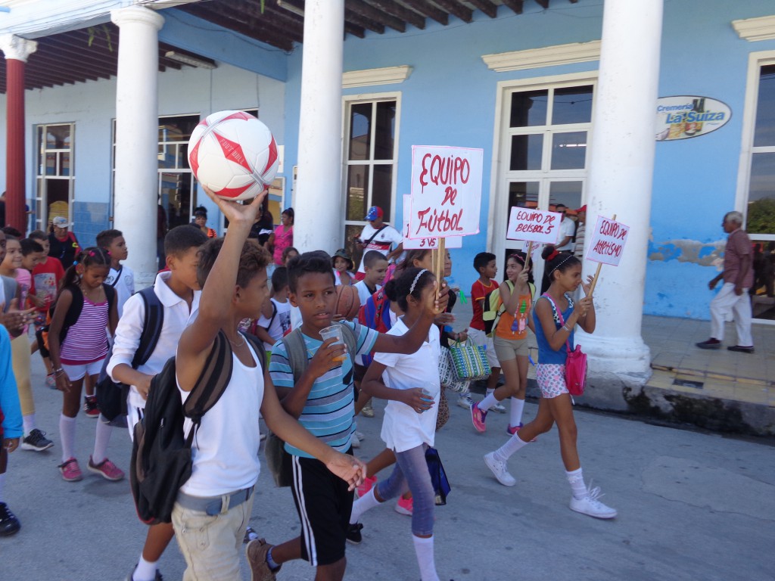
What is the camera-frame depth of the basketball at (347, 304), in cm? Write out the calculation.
Opposite edges: (347, 285), (347, 320)
Physical span parallel to the image plane: about 23.2 cm
Span in pixels = 320 - 285 = 35 px
Focal length: about 600 px
Depth = focal length * physical span / span in pixels = 600 * 23.2 / 35 = 397.7 cm
